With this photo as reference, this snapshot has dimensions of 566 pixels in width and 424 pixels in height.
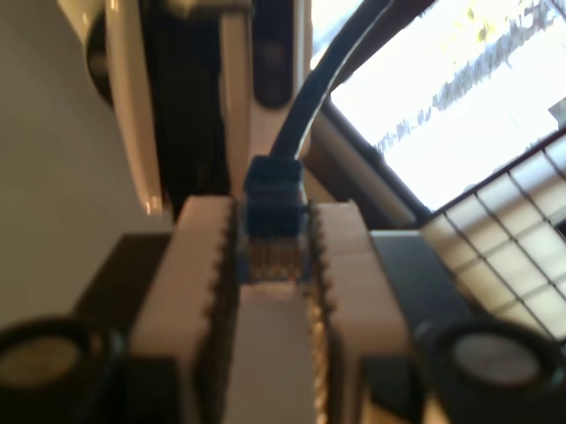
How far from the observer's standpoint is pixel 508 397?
61 millimetres

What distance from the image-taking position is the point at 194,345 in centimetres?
7.4

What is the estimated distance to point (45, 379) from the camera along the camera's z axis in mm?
65

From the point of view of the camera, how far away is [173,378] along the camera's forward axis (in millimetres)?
70

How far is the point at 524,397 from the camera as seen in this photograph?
6.1 cm

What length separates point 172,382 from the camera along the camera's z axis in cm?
6.9

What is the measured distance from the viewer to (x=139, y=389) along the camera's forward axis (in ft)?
0.225

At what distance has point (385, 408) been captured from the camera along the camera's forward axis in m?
0.065
